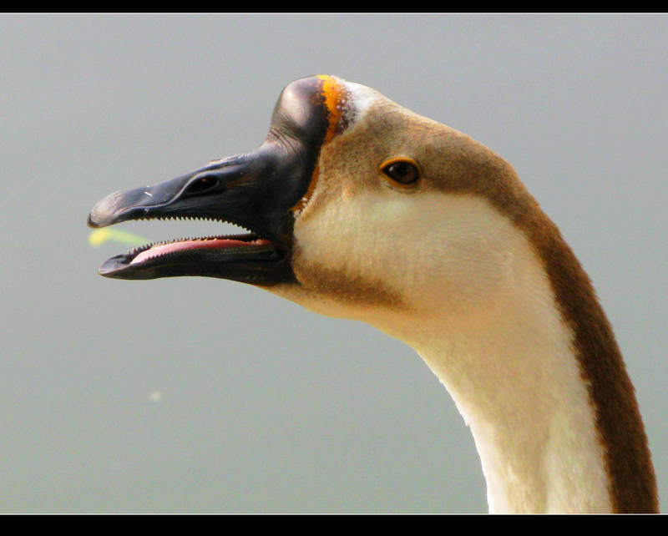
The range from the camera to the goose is 482mm.
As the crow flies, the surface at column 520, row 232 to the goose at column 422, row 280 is 42mm.
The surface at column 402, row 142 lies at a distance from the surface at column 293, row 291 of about 76mm.
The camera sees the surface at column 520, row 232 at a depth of 476mm.
